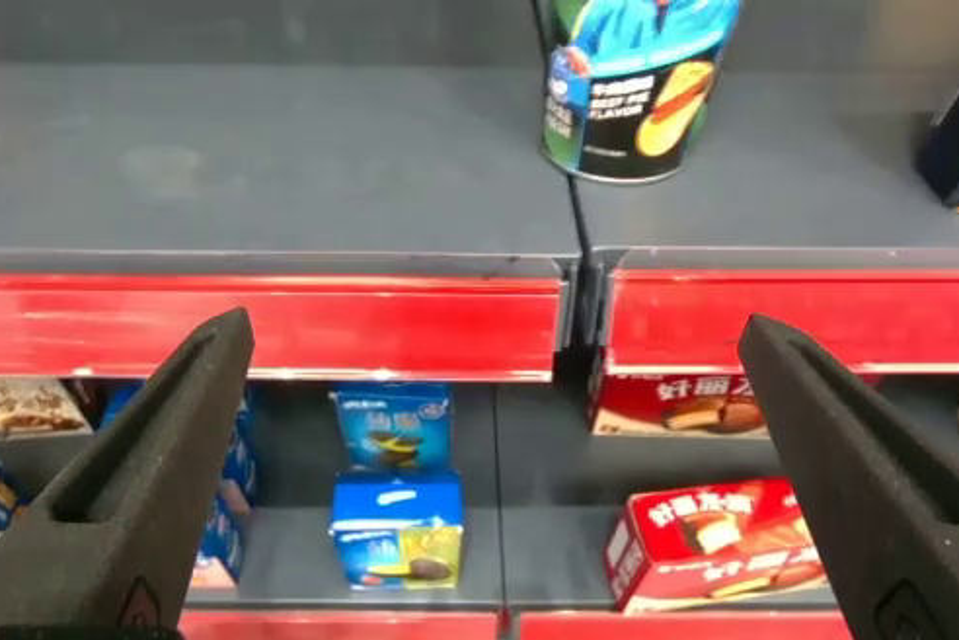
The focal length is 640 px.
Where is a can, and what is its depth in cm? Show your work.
Pixel: (634, 47)
Edges: (546, 91), (710, 91)
Apparent size = 710 - 546 = 164 px
Real size ~ 6.1 cm
Distance from the camera = focal length * real size / apparent size = 640 * 6.1 / 164 = 23.8 cm
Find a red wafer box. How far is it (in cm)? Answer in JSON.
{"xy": [712, 543], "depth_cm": 49.4}
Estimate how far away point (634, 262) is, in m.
0.235
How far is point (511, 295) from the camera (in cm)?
23.4
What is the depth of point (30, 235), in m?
0.241
